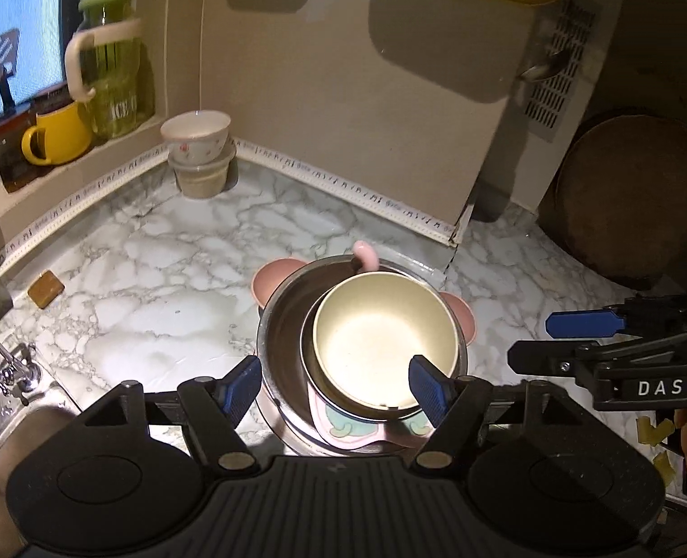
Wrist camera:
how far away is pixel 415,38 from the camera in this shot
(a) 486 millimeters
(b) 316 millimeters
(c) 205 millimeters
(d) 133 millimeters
b

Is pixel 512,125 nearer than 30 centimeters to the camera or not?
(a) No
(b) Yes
a

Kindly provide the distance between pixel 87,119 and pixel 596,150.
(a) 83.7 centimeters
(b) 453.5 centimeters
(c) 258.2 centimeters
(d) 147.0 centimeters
a

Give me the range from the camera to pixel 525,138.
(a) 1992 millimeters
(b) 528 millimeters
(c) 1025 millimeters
b

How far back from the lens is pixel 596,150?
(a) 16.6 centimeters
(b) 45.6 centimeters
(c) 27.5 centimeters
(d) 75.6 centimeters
b

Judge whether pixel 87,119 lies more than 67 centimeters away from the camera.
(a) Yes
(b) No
b

